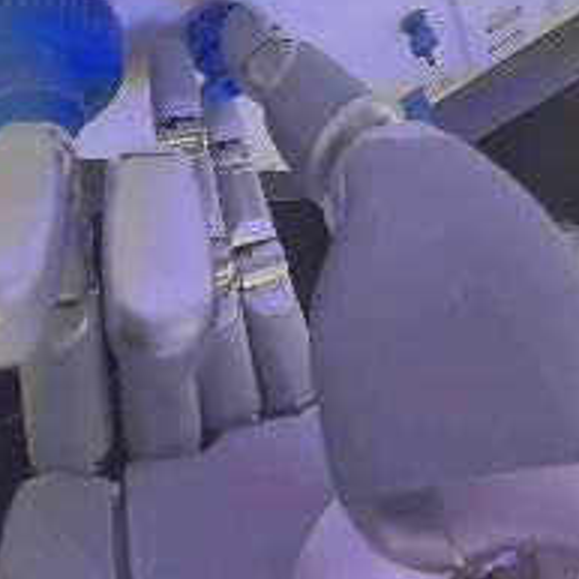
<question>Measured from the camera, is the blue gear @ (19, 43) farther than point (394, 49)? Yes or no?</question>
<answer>No.</answer>
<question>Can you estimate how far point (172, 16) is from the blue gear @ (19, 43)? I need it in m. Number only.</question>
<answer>0.049</answer>
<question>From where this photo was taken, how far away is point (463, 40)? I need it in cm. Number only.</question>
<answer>21.0</answer>
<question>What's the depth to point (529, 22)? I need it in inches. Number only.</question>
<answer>8.6</answer>
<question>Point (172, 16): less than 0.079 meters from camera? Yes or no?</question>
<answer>No.</answer>
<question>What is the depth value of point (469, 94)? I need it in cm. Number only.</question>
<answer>34.6</answer>
